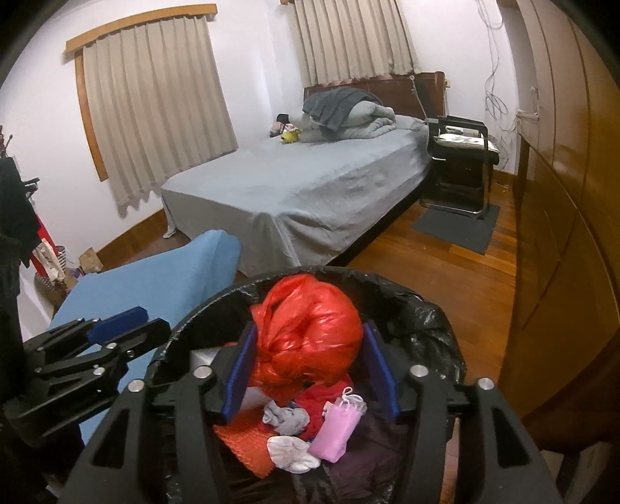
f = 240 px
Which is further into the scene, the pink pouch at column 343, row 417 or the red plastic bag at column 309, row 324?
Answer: The pink pouch.
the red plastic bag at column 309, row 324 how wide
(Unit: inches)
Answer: About 1.9 inches.
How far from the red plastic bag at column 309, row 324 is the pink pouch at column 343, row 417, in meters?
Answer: About 0.224 meters.
